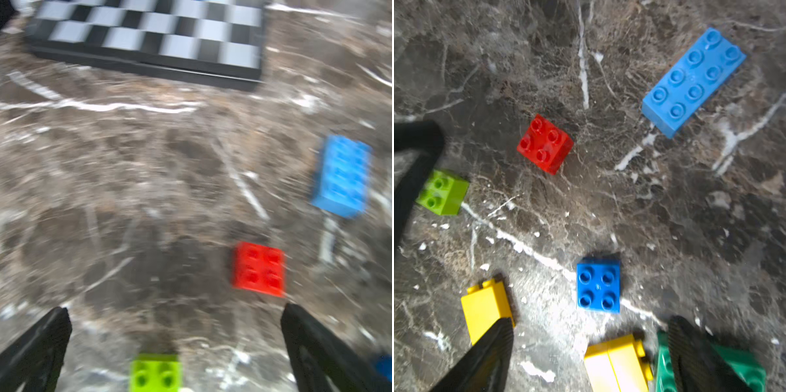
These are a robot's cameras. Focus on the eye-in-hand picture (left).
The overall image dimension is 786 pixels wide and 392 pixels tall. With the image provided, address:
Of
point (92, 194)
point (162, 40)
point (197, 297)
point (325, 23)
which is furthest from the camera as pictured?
point (325, 23)

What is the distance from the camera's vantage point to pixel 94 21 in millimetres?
239

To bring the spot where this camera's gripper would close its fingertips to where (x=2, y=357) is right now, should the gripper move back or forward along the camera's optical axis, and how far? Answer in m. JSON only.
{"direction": "back", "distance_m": 0.035}

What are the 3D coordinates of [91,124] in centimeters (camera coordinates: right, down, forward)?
(-11.3, -7.3, 22.4)

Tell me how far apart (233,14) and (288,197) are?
211 millimetres

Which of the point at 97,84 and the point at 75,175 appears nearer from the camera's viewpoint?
the point at 75,175

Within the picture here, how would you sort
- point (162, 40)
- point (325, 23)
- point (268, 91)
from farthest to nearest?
point (325, 23), point (268, 91), point (162, 40)

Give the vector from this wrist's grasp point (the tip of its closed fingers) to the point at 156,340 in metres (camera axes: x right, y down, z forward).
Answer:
(-0.019, 0.052, 0.067)

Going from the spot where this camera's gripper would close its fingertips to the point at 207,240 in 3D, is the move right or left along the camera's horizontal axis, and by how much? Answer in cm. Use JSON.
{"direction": "right", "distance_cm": 2.0}

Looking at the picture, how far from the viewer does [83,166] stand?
20.6 cm

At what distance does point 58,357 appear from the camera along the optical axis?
0.083 m

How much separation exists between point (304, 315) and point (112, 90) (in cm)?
26.0

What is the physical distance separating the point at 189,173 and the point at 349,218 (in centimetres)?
14.8

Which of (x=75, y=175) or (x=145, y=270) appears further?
(x=75, y=175)

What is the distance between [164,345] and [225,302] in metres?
0.055

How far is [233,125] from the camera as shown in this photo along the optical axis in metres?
0.240

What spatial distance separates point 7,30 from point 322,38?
1.382 ft

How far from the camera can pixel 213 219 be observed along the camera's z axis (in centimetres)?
20.0

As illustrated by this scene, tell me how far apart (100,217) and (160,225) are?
0.180 feet

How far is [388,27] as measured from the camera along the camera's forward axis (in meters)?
0.319

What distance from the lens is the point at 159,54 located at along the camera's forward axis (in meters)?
0.229

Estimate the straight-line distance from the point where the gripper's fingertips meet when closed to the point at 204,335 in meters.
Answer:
0.088

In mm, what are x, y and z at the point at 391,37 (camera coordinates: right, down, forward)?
(252, -194, 311)

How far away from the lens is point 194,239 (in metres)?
0.192

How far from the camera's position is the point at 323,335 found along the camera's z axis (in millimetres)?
79

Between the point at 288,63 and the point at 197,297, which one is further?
the point at 288,63

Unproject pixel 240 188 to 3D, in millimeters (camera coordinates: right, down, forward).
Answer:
(41, -7, 214)
